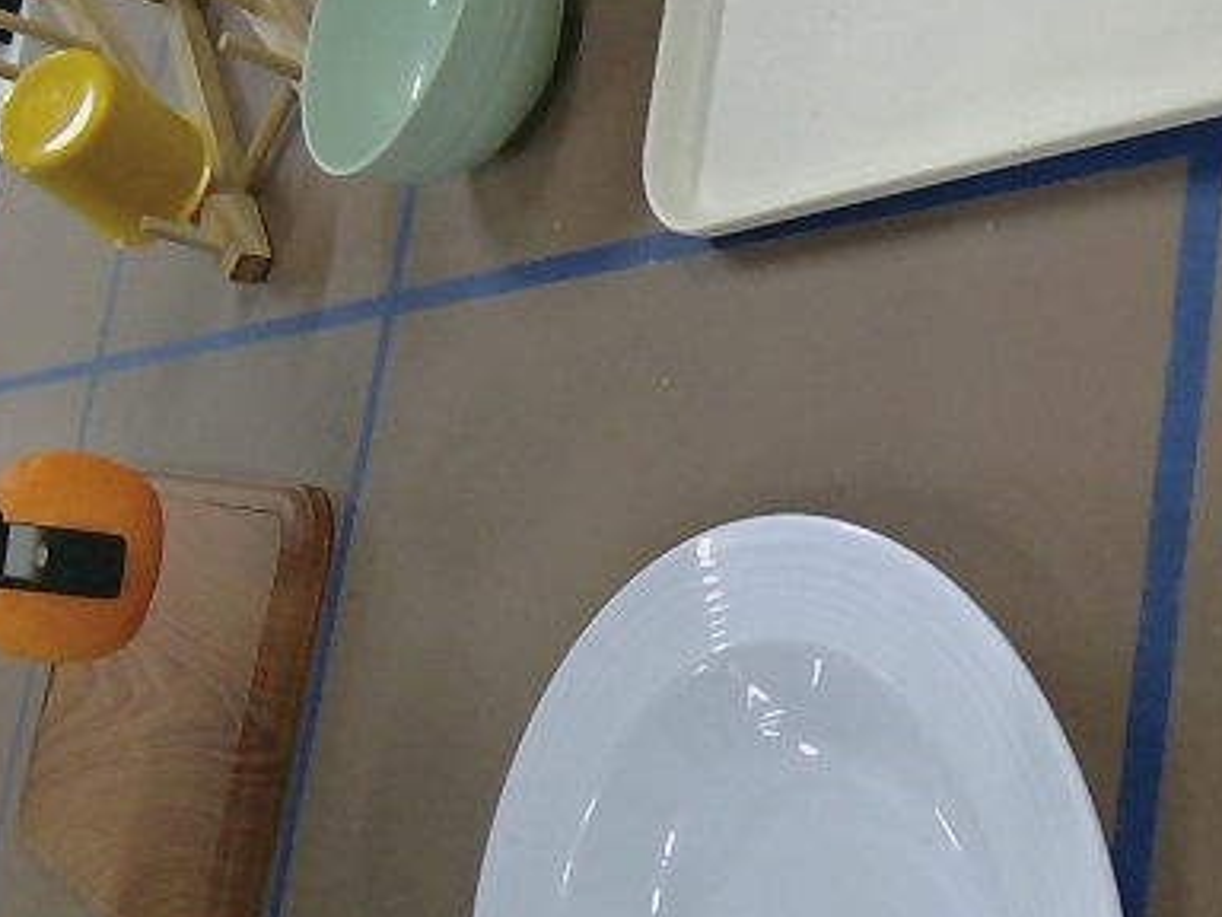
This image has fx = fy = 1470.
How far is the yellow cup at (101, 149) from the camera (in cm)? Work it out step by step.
Physical span ≈ 6.6 cm
Edges: (64, 198), (148, 90)
Apparent span = √((148 - 64)² + (198 - 90)²) = 137 px
Depth = focal length × physical span / apparent span = 1470 × 6.6 / 137 = 70.8 cm
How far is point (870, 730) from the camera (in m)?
0.34
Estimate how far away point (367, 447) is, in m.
0.61
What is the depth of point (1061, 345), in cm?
34.6
